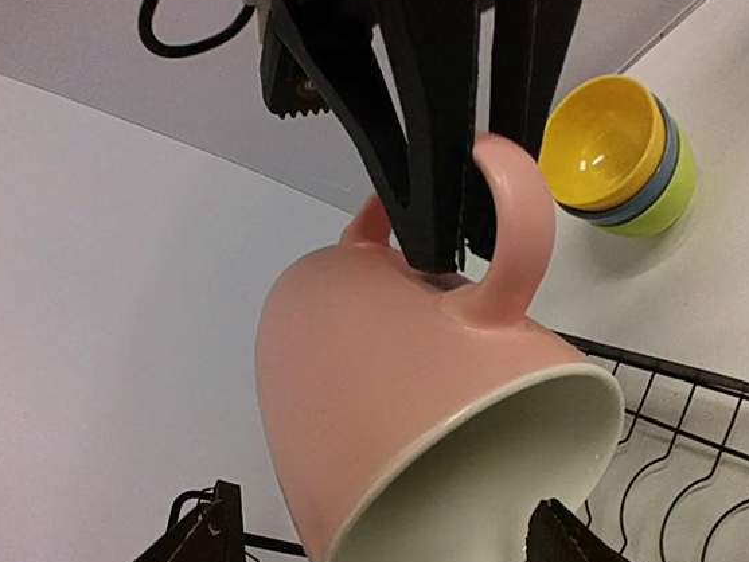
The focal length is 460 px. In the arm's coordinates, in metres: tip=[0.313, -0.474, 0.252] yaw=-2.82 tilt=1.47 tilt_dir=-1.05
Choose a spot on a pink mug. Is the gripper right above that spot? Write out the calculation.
Pink mug: at (391, 397)
Where the gripper would land: (514, 552)
Gap right in the picture ≈ 0.036 m, ignoring height (the point only appears left of the landing spot because of the viewpoint)
Gap up in the picture ≈ 0.008 m
Picture right, in the arm's axes = (cos(yaw), sin(yaw)) = (cos(-2.82), sin(-2.82)) = (-0.949, -0.316)
Picture up, in the arm's axes = (-sin(yaw), cos(yaw)) = (0.316, -0.949)
Move = gap right × picture right + gap up × picture up = 0.036 × (-0.949, -0.316) + 0.008 × (0.316, -0.949) = (-0.032, -0.019) m
Goal = tip + move = (0.313, -0.474) + (-0.032, -0.019) = (0.281, -0.493) m
Length of the move = √((-0.032)² + (-0.019)²) = 0.037 m
Lined up (within 0.02 m)? 0.037 ≥ 0.02, so no
